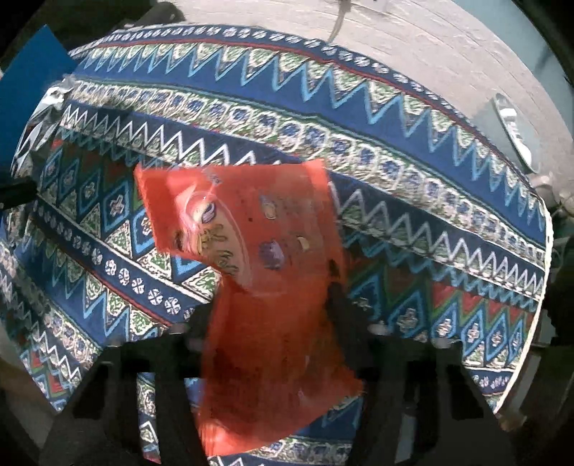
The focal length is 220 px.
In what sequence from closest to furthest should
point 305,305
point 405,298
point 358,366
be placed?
1. point 358,366
2. point 305,305
3. point 405,298

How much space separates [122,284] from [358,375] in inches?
5.71

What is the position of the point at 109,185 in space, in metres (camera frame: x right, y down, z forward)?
(-0.125, -0.034, 0.127)

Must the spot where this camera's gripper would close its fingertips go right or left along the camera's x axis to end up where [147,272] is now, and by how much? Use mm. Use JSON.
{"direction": "left", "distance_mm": 84}

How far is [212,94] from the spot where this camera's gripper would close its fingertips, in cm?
14.3

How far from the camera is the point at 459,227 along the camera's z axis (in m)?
0.120

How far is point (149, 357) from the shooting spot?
0.061 meters

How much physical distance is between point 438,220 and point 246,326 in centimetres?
13.7

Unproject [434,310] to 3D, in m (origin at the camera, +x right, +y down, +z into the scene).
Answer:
(0.107, 0.053, 0.116)

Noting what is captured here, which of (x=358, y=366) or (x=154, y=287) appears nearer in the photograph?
(x=358, y=366)

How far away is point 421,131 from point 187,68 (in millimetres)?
183

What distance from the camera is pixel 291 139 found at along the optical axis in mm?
128

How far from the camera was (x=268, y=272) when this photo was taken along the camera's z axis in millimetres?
98

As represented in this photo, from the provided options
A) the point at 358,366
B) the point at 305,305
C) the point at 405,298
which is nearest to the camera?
the point at 358,366

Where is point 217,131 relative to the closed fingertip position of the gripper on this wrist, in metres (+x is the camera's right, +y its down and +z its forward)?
(-0.040, -0.102, 0.001)

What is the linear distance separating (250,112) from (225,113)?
0.017m

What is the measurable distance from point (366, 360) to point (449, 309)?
0.342ft

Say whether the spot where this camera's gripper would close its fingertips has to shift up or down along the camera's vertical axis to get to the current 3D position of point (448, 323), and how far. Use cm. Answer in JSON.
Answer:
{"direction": "down", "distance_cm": 2.9}

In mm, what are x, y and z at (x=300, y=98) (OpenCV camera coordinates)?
(15, -88, 126)

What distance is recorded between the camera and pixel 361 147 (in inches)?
4.90

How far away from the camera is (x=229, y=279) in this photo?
0.312 feet

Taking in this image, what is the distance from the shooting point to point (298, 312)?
98mm

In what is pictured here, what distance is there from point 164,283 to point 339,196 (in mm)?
118

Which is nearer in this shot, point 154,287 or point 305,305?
point 305,305

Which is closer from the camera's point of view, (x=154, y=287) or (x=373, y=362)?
(x=373, y=362)

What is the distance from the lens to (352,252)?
4.88 inches

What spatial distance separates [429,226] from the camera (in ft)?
0.401
